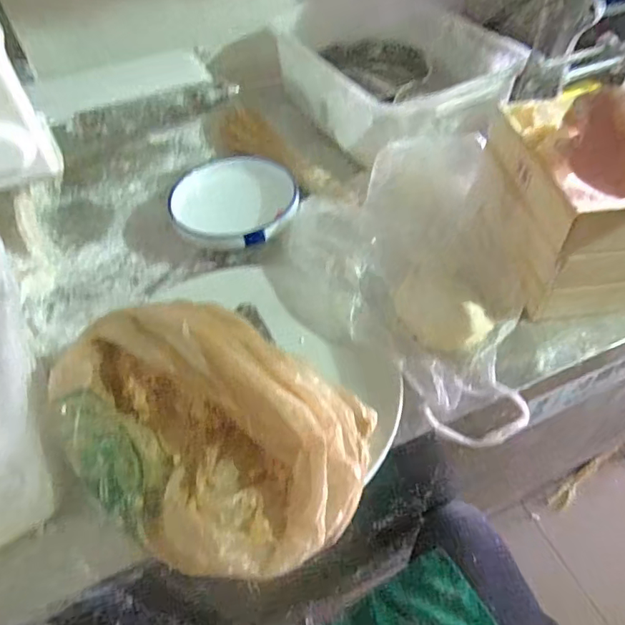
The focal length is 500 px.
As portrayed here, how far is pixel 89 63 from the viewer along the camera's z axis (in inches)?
33.61

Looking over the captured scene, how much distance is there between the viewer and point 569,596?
1077 millimetres

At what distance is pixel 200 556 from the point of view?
0.330m

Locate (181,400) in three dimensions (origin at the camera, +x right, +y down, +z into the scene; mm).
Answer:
(-115, 77, 438)

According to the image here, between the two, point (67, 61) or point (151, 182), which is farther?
point (67, 61)

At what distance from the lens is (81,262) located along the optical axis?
2.040 ft

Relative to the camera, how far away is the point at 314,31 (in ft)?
3.096

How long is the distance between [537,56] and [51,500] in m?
0.703

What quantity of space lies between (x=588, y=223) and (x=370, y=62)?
59.4 centimetres

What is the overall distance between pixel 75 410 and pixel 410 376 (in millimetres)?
284

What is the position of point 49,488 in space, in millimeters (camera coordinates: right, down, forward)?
(-211, 142, 400)

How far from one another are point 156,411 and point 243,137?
483mm

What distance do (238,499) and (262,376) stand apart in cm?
9.3

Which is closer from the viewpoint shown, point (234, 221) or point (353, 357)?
point (353, 357)

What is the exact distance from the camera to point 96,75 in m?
0.725

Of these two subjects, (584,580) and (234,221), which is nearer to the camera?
(234,221)

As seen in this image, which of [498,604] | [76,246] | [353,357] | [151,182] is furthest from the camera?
[151,182]

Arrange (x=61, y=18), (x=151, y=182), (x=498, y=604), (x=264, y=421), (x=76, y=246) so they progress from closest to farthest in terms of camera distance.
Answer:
(x=264, y=421), (x=498, y=604), (x=76, y=246), (x=151, y=182), (x=61, y=18)

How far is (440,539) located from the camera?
2.105 feet

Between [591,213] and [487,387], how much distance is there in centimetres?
17.4

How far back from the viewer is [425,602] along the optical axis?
23.15 inches

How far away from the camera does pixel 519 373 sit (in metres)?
0.471

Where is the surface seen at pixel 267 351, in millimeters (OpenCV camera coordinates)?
(-37, 32, 408)
